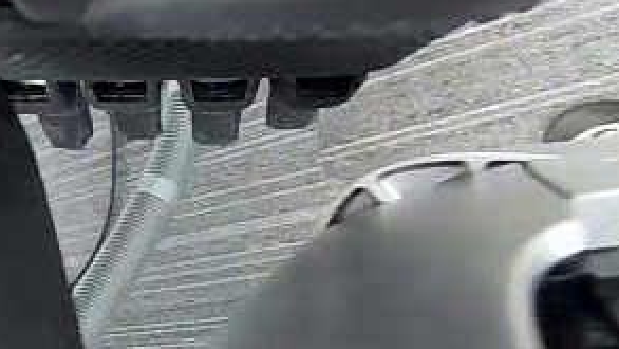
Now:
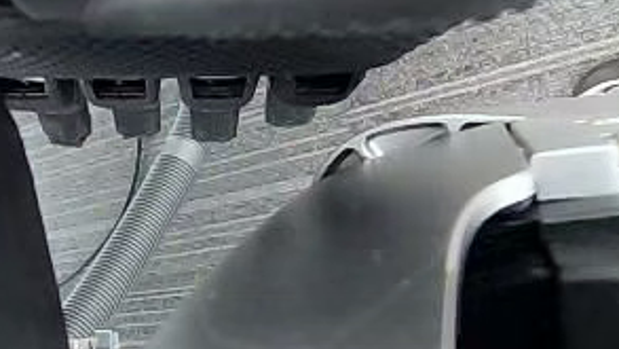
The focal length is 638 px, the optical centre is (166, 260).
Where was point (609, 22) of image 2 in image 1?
[578, 67]
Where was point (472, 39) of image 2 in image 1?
[442, 81]
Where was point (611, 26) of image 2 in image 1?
[580, 71]
